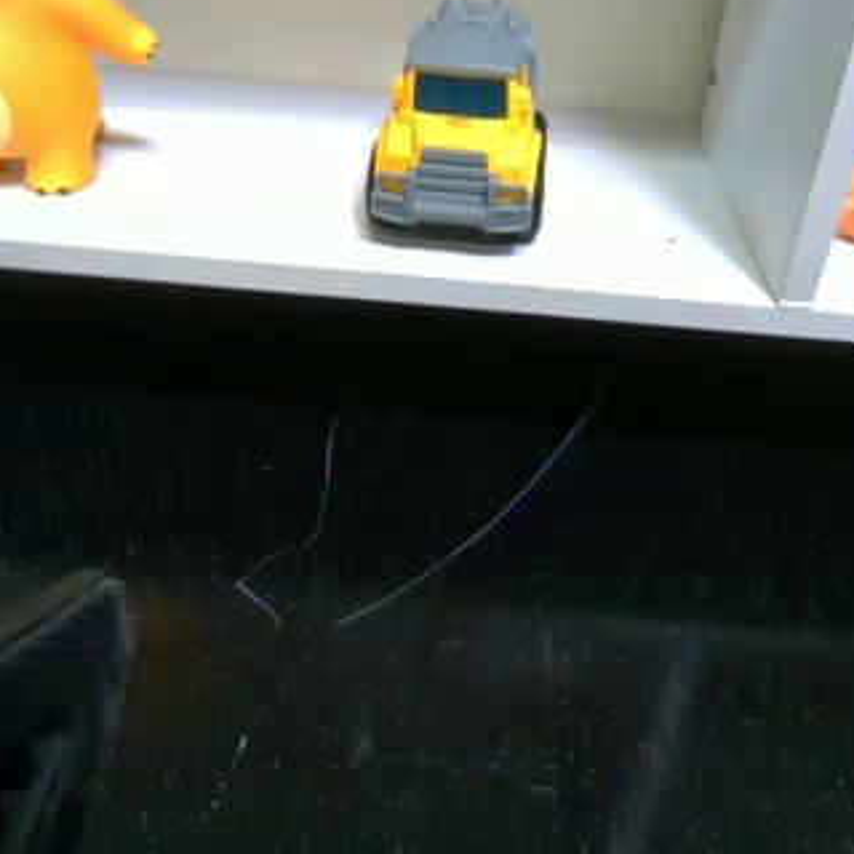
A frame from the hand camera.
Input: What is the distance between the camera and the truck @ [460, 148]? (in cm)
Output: The truck @ [460, 148] sits about 29.1 cm away.
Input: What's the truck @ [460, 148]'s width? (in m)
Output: I'd estimate 0.053 m.
